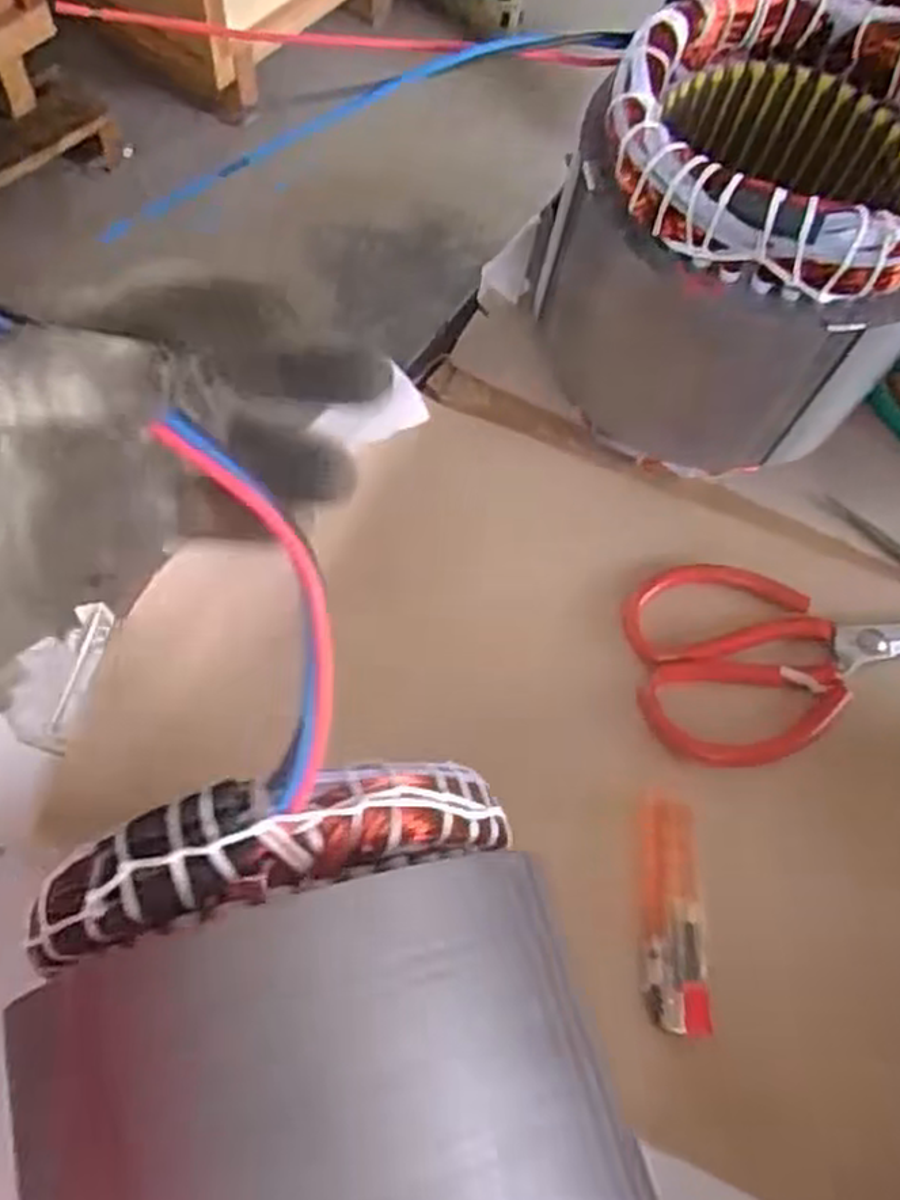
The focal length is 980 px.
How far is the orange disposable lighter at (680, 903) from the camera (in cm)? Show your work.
Edge pixels: (659, 796), (680, 1036)
Actual size ≈ 9.0 cm
Apparent size = √((680 - 659)² + (1036 - 796)²) = 241 px
Distance = focal length × actual size / apparent size = 980 × 9.0 / 241 = 36.6 cm
